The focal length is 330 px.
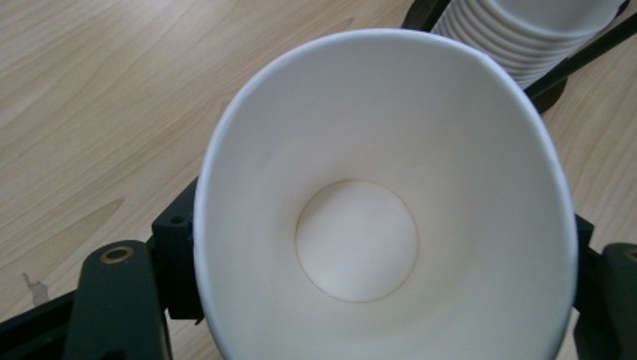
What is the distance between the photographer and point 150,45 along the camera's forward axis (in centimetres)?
19.3

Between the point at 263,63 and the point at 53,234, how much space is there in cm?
14.1

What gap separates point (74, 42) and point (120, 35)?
0.026 metres

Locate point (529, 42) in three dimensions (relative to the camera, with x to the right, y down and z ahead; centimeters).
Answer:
(9.8, -6.4, 15.0)

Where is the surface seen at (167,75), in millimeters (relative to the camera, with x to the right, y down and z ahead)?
(-87, -61, 188)

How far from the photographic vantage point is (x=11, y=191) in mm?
160

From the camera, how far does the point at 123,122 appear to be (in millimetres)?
176

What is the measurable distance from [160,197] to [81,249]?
0.042 meters

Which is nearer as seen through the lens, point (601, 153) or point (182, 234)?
point (182, 234)

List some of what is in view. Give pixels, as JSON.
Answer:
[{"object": "cup", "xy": [383, 218]}]

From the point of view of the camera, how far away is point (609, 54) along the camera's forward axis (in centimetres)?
22.6

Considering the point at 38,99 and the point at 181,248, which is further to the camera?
the point at 38,99

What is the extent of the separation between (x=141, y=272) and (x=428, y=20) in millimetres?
185

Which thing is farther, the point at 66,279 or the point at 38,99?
the point at 38,99

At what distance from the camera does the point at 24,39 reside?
0.610 feet

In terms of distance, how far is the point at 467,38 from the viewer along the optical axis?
16.5 cm

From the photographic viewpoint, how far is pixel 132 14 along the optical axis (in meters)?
0.199

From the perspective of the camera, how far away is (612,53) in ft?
0.743
